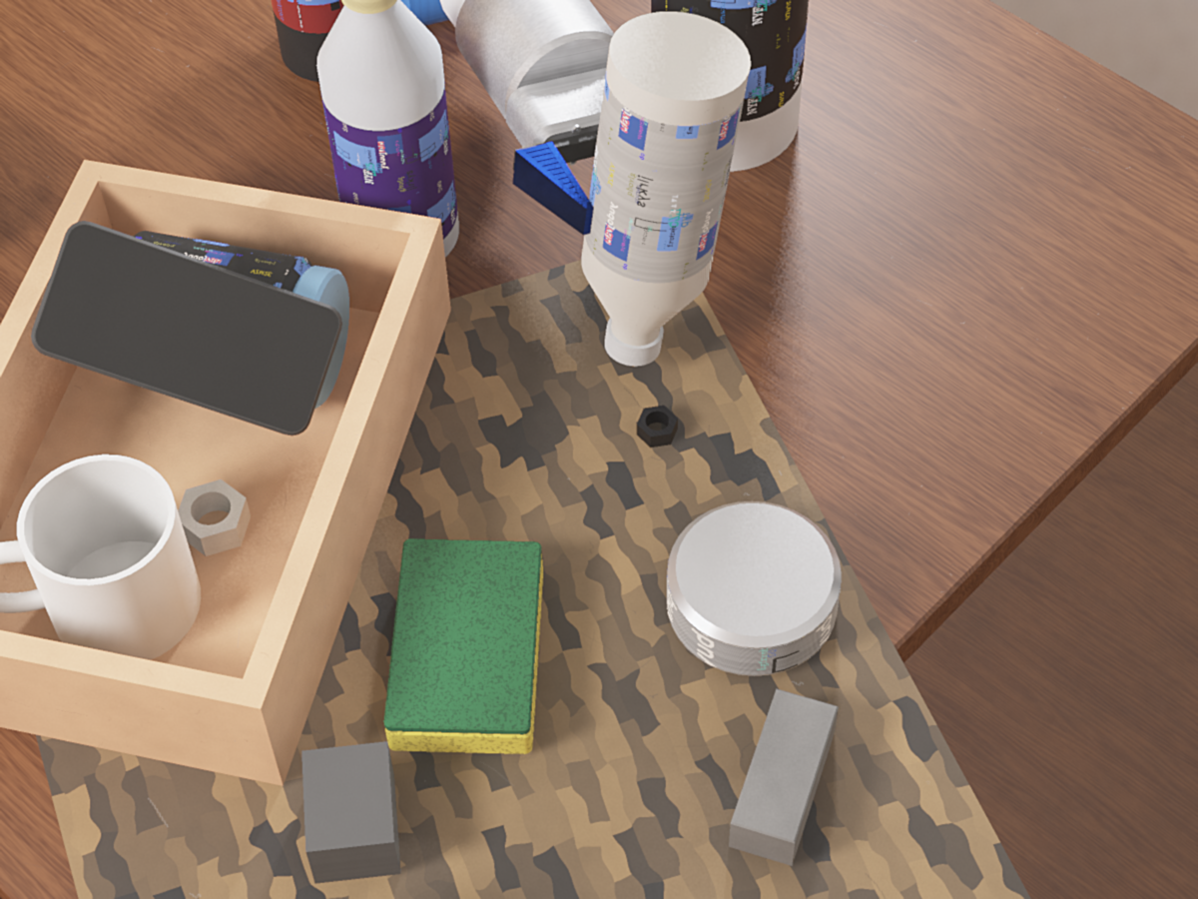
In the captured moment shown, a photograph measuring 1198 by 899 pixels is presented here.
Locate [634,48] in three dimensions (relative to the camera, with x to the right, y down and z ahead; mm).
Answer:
(17, -188, 1018)

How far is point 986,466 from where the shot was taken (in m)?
1.136

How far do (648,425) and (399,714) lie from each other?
0.224m

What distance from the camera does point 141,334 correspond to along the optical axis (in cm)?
107.2

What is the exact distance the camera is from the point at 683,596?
1.051 meters

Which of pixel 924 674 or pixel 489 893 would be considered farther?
pixel 924 674

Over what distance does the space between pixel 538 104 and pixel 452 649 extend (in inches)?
11.21

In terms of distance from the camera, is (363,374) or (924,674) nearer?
(363,374)

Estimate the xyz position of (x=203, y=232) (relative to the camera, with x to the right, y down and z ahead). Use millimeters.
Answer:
(-215, -118, 1178)

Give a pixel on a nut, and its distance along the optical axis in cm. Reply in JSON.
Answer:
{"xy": [660, 418], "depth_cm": 115.2}

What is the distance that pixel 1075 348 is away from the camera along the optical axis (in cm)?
118.2

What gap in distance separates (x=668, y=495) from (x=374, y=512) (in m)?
0.152

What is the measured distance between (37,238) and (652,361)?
0.367 metres

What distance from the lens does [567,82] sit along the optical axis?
112.9 centimetres

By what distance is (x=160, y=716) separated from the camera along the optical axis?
1003 millimetres

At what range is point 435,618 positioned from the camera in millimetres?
1056

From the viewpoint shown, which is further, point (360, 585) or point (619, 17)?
point (619, 17)

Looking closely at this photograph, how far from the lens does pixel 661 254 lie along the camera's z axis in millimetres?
1067
